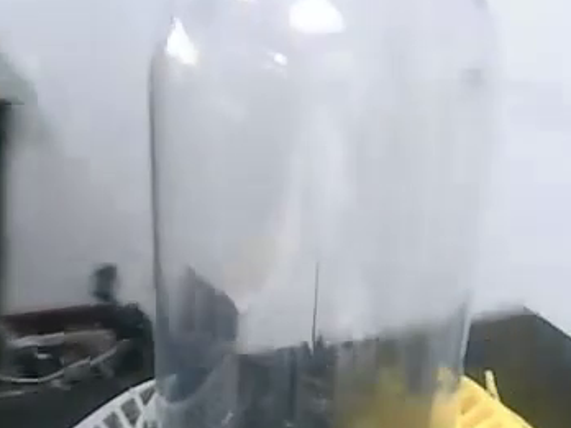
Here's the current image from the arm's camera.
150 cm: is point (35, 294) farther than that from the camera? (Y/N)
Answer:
Y.
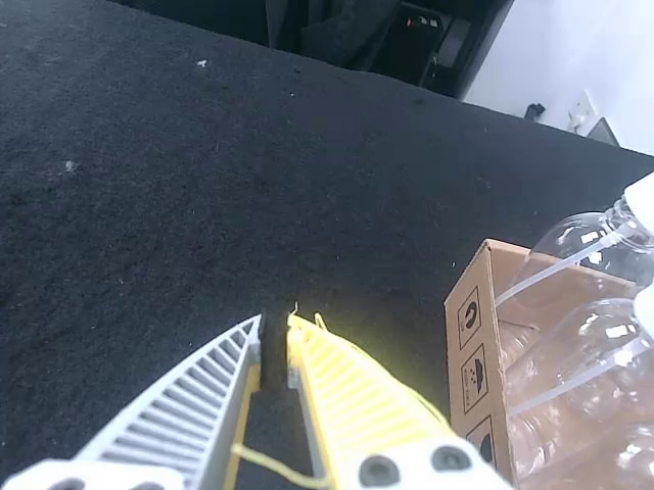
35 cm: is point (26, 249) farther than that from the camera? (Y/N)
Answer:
N.
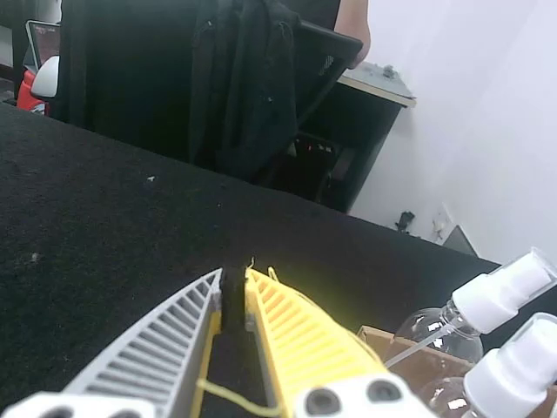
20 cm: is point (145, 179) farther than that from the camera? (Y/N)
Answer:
Y.
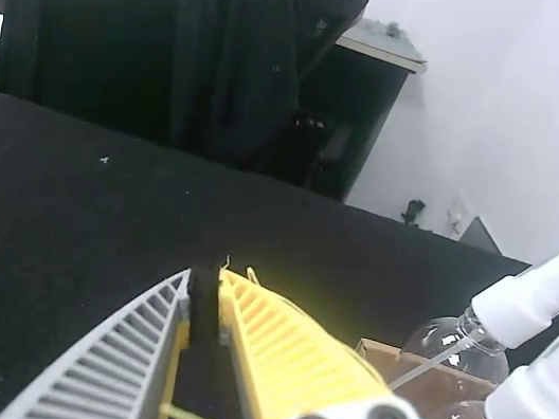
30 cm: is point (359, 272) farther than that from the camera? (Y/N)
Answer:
Y.
